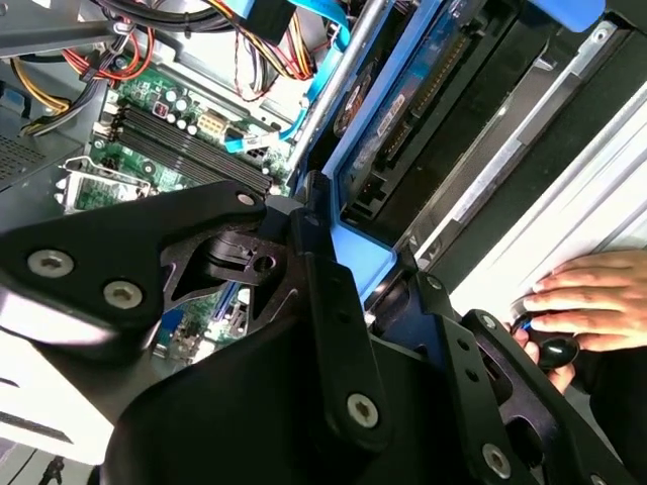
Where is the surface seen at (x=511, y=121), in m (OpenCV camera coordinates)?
(0.083, -0.052, 0.175)

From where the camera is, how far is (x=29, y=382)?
2.60 inches

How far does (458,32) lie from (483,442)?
0.107m

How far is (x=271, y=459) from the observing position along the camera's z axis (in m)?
0.058

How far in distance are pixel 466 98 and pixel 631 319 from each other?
354 mm

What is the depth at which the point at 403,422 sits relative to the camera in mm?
74

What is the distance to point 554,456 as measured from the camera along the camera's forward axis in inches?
3.41

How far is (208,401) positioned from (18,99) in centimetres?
38.3

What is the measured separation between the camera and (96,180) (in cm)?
34.8

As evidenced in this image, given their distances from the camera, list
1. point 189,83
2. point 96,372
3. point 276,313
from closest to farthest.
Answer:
point 96,372 → point 276,313 → point 189,83

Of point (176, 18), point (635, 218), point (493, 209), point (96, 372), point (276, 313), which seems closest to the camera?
point (96, 372)

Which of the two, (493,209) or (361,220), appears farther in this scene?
(493,209)

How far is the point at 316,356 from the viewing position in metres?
0.071

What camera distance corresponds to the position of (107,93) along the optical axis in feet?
1.025

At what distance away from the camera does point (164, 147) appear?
330 mm

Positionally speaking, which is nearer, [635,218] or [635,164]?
[635,164]

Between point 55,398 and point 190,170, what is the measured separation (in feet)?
0.973

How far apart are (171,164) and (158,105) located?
49mm

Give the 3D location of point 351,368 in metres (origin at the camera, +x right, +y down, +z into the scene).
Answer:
(0.005, 0.023, 0.072)

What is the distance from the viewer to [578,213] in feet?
1.210

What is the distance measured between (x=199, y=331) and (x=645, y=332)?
437 mm

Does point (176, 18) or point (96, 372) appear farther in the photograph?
point (176, 18)

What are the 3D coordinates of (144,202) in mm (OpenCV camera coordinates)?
(-40, -8, 89)
